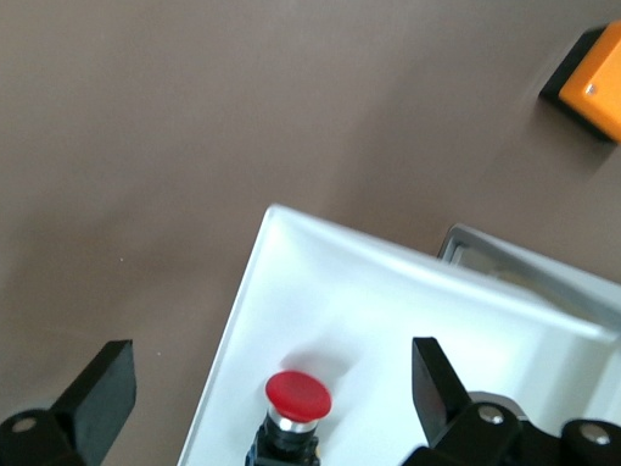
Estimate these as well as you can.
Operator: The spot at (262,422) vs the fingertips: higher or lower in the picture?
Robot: lower
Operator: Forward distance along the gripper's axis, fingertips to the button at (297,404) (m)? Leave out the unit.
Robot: 0.084
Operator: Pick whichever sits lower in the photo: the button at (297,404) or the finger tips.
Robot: the button at (297,404)
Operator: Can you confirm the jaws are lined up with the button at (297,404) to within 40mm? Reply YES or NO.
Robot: NO
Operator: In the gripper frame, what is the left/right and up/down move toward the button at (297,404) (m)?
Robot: right by 0.008 / down by 0.076
